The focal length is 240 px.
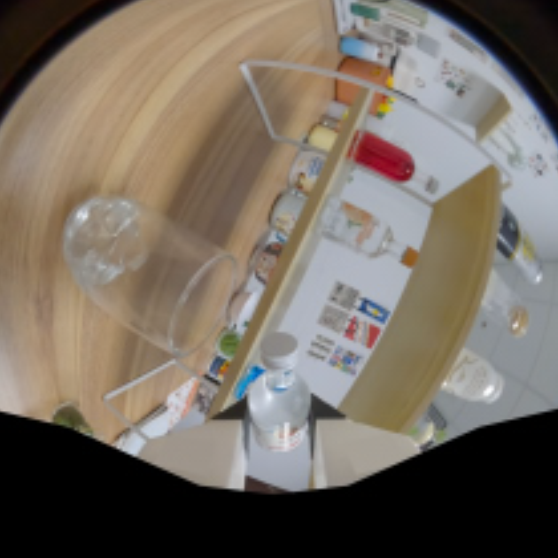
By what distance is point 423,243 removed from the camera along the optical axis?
0.32 meters

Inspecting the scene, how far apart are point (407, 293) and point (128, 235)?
352mm

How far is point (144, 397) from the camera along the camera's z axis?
1.123 ft

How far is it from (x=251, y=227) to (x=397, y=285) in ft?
5.78

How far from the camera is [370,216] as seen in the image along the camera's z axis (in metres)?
0.18

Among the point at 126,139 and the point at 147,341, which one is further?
the point at 147,341

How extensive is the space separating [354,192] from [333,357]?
58.98 inches

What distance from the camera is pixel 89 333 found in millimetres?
177

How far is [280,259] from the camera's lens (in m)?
0.17

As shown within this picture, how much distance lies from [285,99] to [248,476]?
11.120 ft

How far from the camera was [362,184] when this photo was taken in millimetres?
1912

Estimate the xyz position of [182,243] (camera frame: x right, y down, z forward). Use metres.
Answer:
(-0.046, -0.017, 0.103)

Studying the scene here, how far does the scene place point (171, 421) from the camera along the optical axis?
1.763 ft

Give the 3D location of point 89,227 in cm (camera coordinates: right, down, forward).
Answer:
(-11.1, -3.2, 9.9)

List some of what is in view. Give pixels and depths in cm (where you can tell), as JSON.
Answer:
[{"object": "small clear bottle", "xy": [277, 410]}, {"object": "wooden tabletop", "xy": [136, 120], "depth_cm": 12.9}]

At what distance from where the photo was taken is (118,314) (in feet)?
0.33

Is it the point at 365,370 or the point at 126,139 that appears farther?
the point at 365,370
